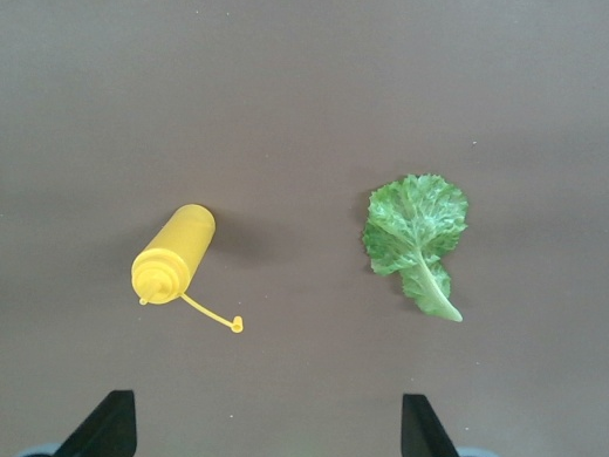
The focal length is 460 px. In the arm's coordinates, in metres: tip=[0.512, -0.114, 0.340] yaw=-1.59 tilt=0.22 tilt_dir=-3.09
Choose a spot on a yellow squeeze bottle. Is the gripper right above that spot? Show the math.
Yellow squeeze bottle: pixel (163, 271)
Spot straight below the gripper: (283, 188)
Offset right in the picture ≈ -0.093 m
Offset up in the picture ≈ -0.031 m
Picture right, in the arm's axes = (cos(yaw), sin(yaw)) = (cos(-1.59), sin(-1.59)) = (-0.019, -1.000)
Picture up, in the arm's axes = (-sin(yaw), cos(yaw)) = (1.000, -0.019)
Move = offset right × picture right + offset up × picture up = -0.093 × (-0.019, -1.000) + (-0.031) × (1.000, -0.019) = (-0.029, 0.094) m
New position = tip + move = (0.512, -0.114) + (-0.029, 0.094) = (0.483, -0.020) m
Length of the move = √((-0.029)² + 0.094²) = 0.098 m
Lined up (within 0.02 m)? 0.098 ≥ 0.02, so no
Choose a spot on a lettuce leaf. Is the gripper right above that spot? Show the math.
Lettuce leaf: pixel (415, 225)
Spot straight below the gripper: (283, 188)
Offset right in the picture ≈ 0.140 m
Offset up in the picture ≈ -0.039 m
Picture right, in the arm's axes = (cos(yaw), sin(yaw)) = (cos(-1.59), sin(-1.59)) = (-0.019, -1.000)
Picture up, in the arm's axes = (-sin(yaw), cos(yaw)) = (1.000, -0.019)
Move = offset right × picture right + offset up × picture up = 0.140 × (-0.019, -1.000) + (-0.039) × (1.000, -0.019) = (-0.042, -0.139) m
New position = tip + move = (0.512, -0.114) + (-0.042, -0.139) = (0.470, -0.253) m
Length of the move = √((-0.042)² + (-0.139)²) = 0.145 m
Lined up (within 0.02 m)? 0.145 ≥ 0.02, so no
